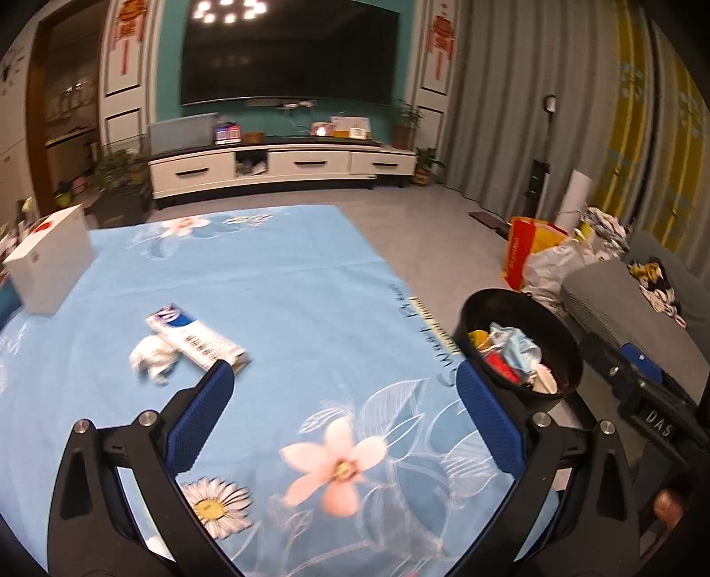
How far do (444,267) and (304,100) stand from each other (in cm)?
160.2

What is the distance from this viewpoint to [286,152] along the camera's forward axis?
1.69 metres

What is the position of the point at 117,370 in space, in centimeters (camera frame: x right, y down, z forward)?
(-25.9, 9.7, 22.0)

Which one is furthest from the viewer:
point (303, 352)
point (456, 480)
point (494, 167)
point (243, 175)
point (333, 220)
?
point (494, 167)

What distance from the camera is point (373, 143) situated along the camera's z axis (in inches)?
75.37

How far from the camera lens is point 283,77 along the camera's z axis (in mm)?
1530

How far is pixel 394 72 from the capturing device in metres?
1.74

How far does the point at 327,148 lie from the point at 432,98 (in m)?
1.26

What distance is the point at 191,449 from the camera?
6.4cm

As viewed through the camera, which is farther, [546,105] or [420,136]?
[420,136]

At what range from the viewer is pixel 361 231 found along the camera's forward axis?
1490mm

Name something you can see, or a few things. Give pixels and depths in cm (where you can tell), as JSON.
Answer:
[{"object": "black trash bin", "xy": [564, 342], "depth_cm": 33.8}, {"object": "blue-and-white box", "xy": [195, 340], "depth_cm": 25.3}, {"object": "TV cabinet", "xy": [280, 169], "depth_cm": 174.7}, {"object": "white carton", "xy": [49, 262]}, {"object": "blue floral tablecloth", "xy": [284, 293], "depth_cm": 36.0}, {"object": "crumpled white tissue", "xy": [153, 357], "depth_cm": 22.1}]

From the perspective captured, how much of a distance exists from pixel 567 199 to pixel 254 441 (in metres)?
1.93

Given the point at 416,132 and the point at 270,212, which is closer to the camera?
the point at 270,212

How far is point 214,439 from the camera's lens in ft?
0.64

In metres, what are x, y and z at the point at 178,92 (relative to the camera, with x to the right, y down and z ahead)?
(-1.192, -1.389, 1.314)

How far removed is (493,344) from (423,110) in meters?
2.48

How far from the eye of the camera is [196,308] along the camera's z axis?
31.8 centimetres
